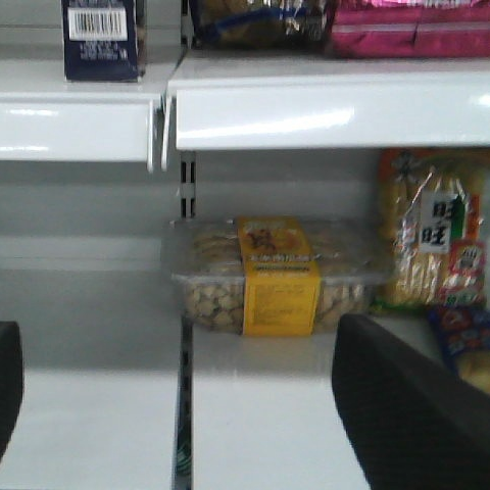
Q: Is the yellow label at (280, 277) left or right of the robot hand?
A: right
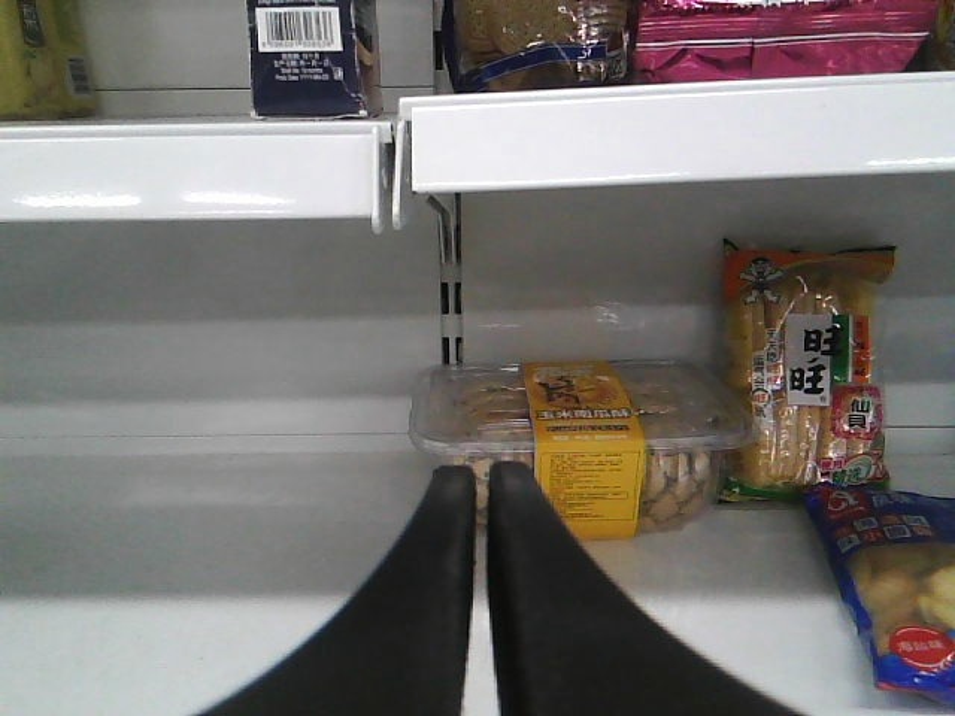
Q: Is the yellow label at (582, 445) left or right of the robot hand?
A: right
